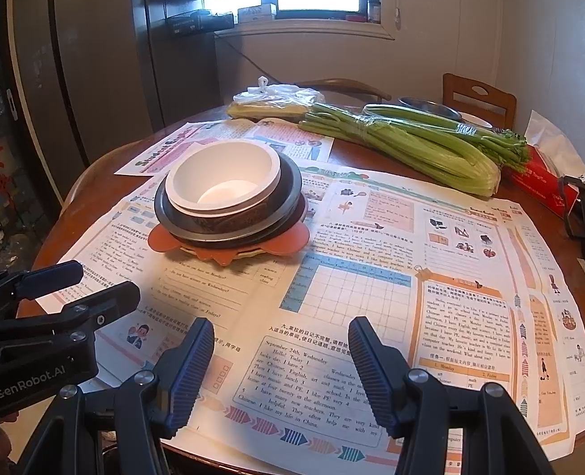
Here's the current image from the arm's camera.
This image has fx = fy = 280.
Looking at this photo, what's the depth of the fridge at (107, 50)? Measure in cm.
64.8
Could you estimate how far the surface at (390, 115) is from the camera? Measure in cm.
54.7
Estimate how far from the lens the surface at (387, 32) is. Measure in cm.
102.8
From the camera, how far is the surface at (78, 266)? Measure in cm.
16.0
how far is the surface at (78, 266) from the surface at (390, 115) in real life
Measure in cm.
61.6
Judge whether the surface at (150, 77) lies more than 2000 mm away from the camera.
No.
